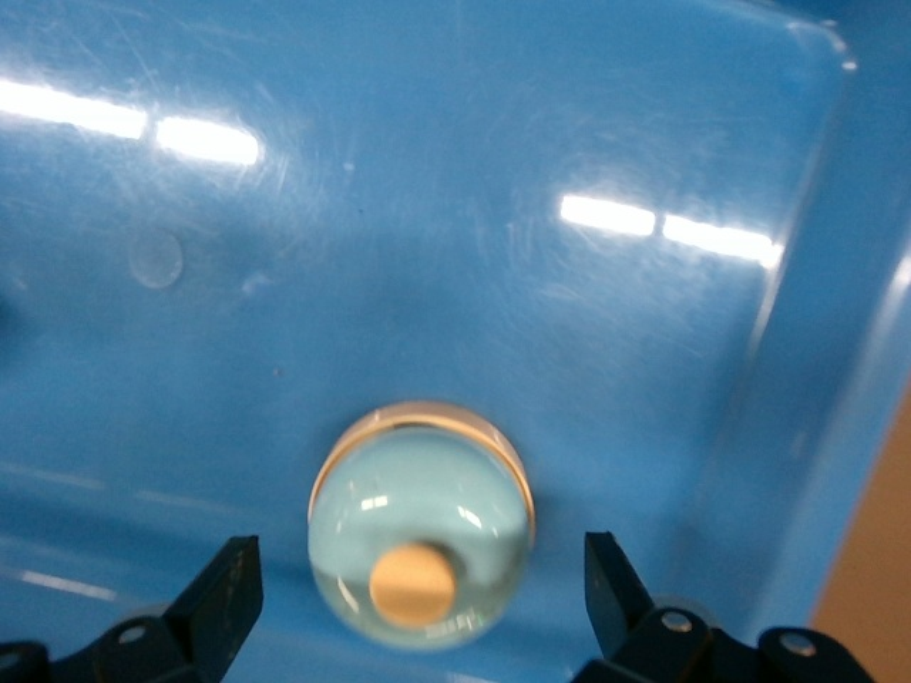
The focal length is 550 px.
What's the distance from the claw tips to the tan knob?
a: 4.0 centimetres
b: 14.9 centimetres
c: 7.8 centimetres
a
